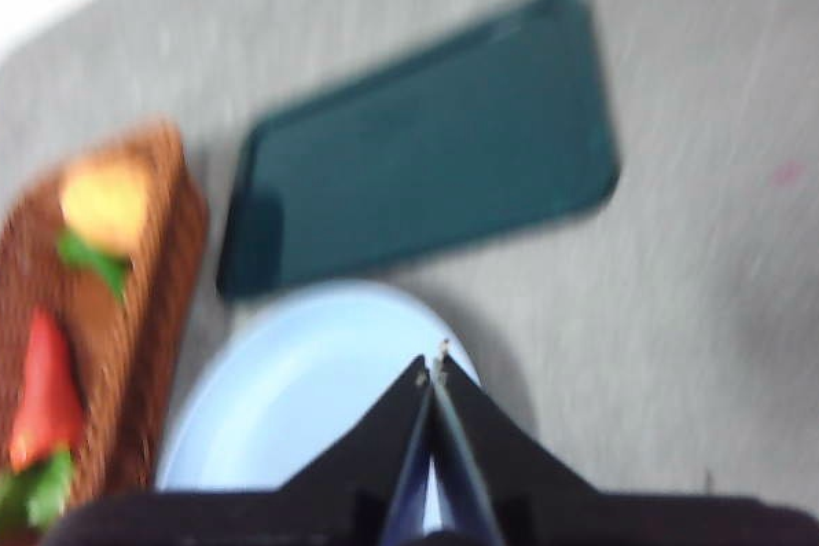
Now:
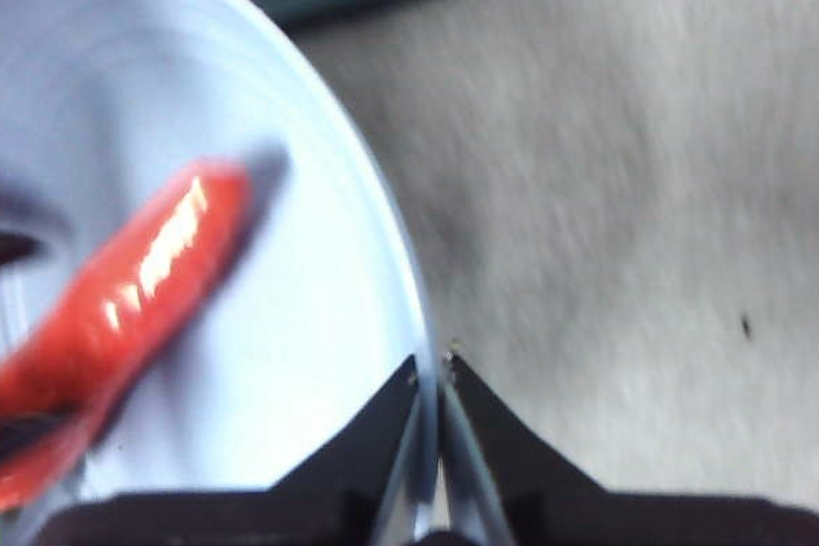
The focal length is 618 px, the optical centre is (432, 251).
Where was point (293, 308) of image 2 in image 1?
hidden
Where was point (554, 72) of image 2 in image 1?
[554, 299]
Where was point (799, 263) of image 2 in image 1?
[740, 429]
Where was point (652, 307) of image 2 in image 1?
[638, 470]
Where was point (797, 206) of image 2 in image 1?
[732, 388]
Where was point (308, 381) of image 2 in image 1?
hidden
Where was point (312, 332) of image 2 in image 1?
hidden
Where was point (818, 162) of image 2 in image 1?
[741, 356]
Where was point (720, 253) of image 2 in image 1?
[683, 425]
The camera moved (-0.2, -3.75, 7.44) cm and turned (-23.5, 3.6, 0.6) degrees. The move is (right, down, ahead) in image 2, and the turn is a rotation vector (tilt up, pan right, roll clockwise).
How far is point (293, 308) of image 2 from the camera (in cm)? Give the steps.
Same point in image 1: hidden, so can't triangulate
Estimated depth ≈ 16.9 cm
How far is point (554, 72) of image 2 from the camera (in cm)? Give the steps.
Same point in image 1: (554, 299)
Lens distortion: small
Corrected for the turn = (554, 299) rotated by (23.5, -3.6, -0.6) degrees = (518, 37)
Disparity in x = 518 - 554 = -36 px
Pixels from centre = 518 - 432 = 86 px
Depth = (focal length · move right - pixels from centre · move ahead) / disparity = (618 · (-0.2) - 86 · 7.44) / (-36) = (-123.6 - 639.84) / (-36) = -763.44 / (-36) = 21.2 cm
